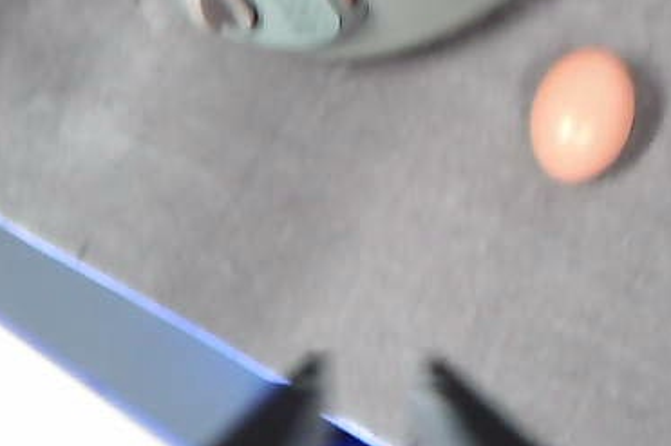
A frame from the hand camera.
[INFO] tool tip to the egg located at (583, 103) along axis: 22 cm.
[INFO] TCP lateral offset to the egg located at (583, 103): Right: 9 cm.
